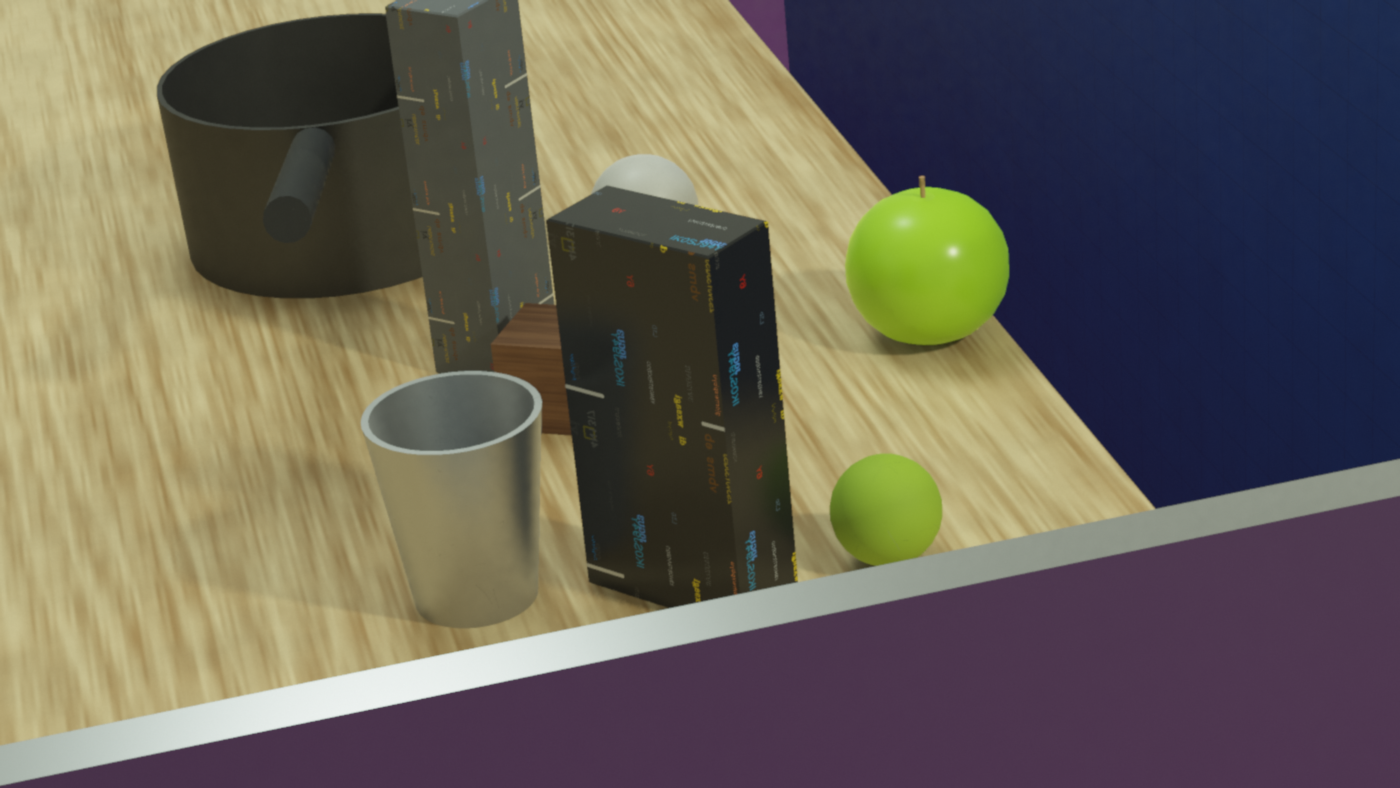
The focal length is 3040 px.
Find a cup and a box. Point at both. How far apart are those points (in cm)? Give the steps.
Cup: at (463, 493), depth ~ 122.1 cm
Box: at (673, 397), depth ~ 120.5 cm
Difference across the image ~ 9.3 cm
Depth difference = 122.1 - 120.5 = 1.6 cm
Total distance = sqrt(difference across the image**2 + depth difference**2) = sqrt(9.3**2 + 1.6**2) = 9.4 cm
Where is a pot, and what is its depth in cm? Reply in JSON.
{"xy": [250, 160], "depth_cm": 153.9}
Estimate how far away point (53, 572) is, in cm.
133.3
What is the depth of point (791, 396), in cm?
142.3
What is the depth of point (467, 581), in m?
1.245
